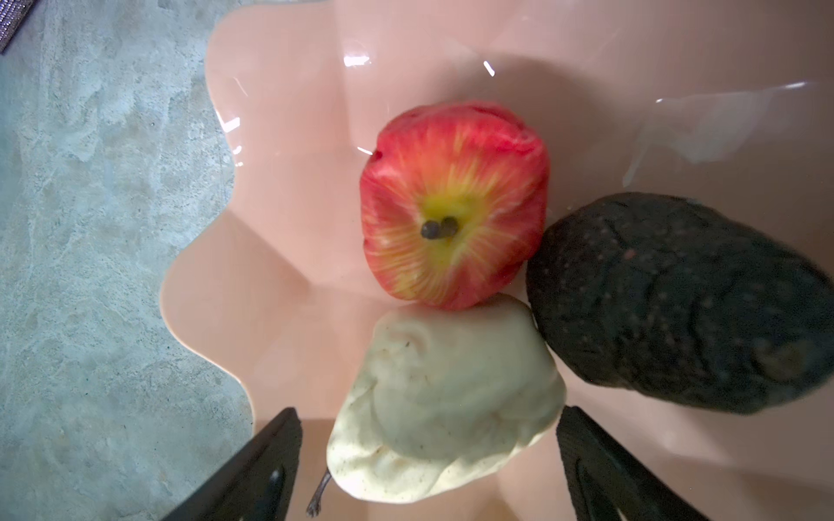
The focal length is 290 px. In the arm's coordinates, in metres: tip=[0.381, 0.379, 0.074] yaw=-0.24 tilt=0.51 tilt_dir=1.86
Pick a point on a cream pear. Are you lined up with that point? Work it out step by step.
Cream pear: at (452, 384)
Going straight down, the gripper lands at: (425, 423)
Offset right in the picture: about 0.010 m
Offset up in the picture: about 0.015 m
Picture right, in the arm's axes = (cos(yaw), sin(yaw)) = (cos(-0.24), sin(-0.24)) = (0.971, -0.238)
Picture up, in the arm's axes = (-sin(yaw), cos(yaw)) = (0.238, 0.971)
Move = offset right * picture right + offset up * picture up = 0.010 * (0.971, -0.238) + 0.015 * (0.238, 0.971) = (0.013, 0.012) m
Goal = tip + move = (0.381, 0.379) + (0.013, 0.012) = (0.394, 0.391) m
Distance to move = sqrt(0.013^2 + 0.012^2) = 0.018 m
Lined up (within 0.02 m)? 0.018 < 0.02, so yes
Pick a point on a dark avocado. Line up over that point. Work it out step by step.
Dark avocado: at (676, 298)
Going straight down, the gripper lands at: (425, 423)
Offset right in the picture: about 0.061 m
Offset up in the picture: about 0.043 m
Picture right, in the arm's axes = (cos(yaw), sin(yaw)) = (cos(-0.24), sin(-0.24)) = (0.971, -0.238)
Picture up, in the arm's axes = (-sin(yaw), cos(yaw)) = (0.238, 0.971)
Move = offset right * picture right + offset up * picture up = 0.061 * (0.971, -0.238) + 0.043 * (0.238, 0.971) = (0.069, 0.027) m
Goal = tip + move = (0.381, 0.379) + (0.069, 0.027) = (0.450, 0.406) m
Distance to move = sqrt(0.069^2 + 0.027^2) = 0.074 m
Lined up before the move (within 0.02 m)? 0.074 >= 0.02, so no
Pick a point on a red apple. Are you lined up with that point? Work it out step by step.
Red apple: at (456, 202)
Going straight down, the gripper lands at: (425, 423)
Offset right in the picture: about 0.011 m
Offset up in the picture: about 0.064 m
Picture right, in the arm's axes = (cos(yaw), sin(yaw)) = (cos(-0.24), sin(-0.24)) = (0.971, -0.238)
Picture up, in the arm's axes = (-sin(yaw), cos(yaw)) = (0.238, 0.971)
Move = offset right * picture right + offset up * picture up = 0.011 * (0.971, -0.238) + 0.064 * (0.238, 0.971) = (0.026, 0.060) m
Goal = tip + move = (0.381, 0.379) + (0.026, 0.060) = (0.407, 0.439) m
Distance to move = sqrt(0.026^2 + 0.060^2) = 0.065 m
Lined up (within 0.02 m)? 0.065 >= 0.02, so no
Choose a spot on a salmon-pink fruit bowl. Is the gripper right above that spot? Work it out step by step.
Salmon-pink fruit bowl: at (279, 135)
Going straight down, the gripper lands at: (425, 423)
Offset right in the picture: about -0.068 m
Offset up in the picture: about 0.098 m
Picture right, in the arm's axes = (cos(yaw), sin(yaw)) = (cos(-0.24), sin(-0.24)) = (0.971, -0.238)
Picture up, in the arm's axes = (-sin(yaw), cos(yaw)) = (0.238, 0.971)
Move = offset right * picture right + offset up * picture up = -0.068 * (0.971, -0.238) + 0.098 * (0.238, 0.971) = (-0.043, 0.111) m
Goal = tip + move = (0.381, 0.379) + (-0.043, 0.111) = (0.338, 0.490) m
Distance to move = sqrt((-0.043)^2 + 0.111^2) = 0.119 m
Lined up (within 0.02 m)? 0.119 >= 0.02, so no
